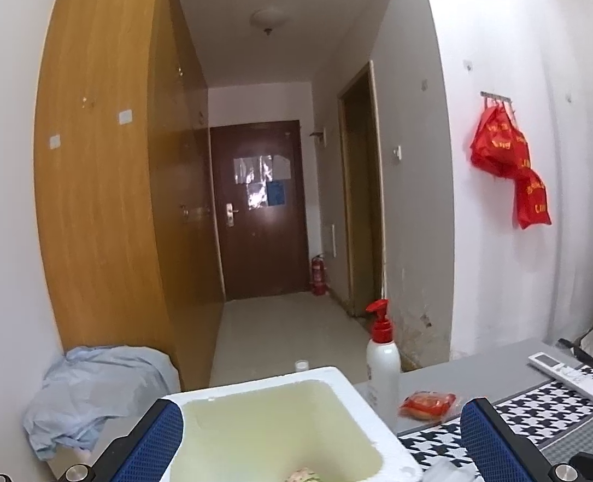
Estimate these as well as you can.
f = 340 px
**Pick the nearer of point column 363, row 311 and point column 345, row 439.**
Point column 345, row 439.

**Of point column 56, row 211 and point column 403, row 258, which lies nearer to the camera?**
Point column 56, row 211.

**Next: point column 130, row 145 or point column 315, row 333, which is closer to the camera?**
Point column 130, row 145.

